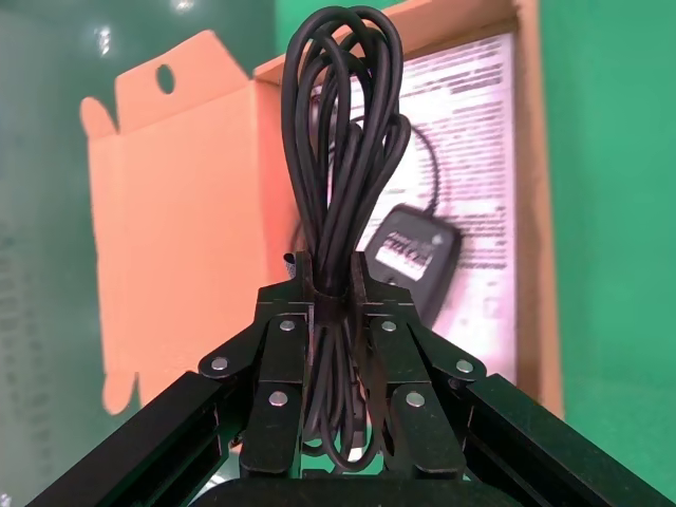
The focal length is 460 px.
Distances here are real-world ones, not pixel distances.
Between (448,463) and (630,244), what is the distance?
0.20m

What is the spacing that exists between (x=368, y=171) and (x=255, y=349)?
0.07 metres

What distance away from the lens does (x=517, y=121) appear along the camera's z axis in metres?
0.25

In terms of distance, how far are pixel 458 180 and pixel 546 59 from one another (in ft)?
0.24

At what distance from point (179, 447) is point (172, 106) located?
37.4 cm

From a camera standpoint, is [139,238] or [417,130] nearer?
[417,130]

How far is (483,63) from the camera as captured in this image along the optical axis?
0.26m

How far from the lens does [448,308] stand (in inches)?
11.07

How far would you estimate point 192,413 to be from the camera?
0.298ft

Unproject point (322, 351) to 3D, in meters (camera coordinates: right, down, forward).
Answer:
(-0.005, 0.033, 0.156)

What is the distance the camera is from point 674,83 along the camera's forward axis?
0.706 ft

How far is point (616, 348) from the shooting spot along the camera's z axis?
239mm

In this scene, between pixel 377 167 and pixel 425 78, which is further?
pixel 425 78

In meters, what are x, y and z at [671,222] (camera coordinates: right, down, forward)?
(0.153, -0.014, 0.221)

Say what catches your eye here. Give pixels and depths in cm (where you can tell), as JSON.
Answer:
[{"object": "mouse", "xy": [410, 257], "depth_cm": 27.9}, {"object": "box", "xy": [533, 212], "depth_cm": 24.0}, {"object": "data cable", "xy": [341, 137]}]

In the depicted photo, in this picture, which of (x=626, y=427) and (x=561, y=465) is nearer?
(x=561, y=465)

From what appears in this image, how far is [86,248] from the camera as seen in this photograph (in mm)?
545

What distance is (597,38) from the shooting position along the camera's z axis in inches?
9.02
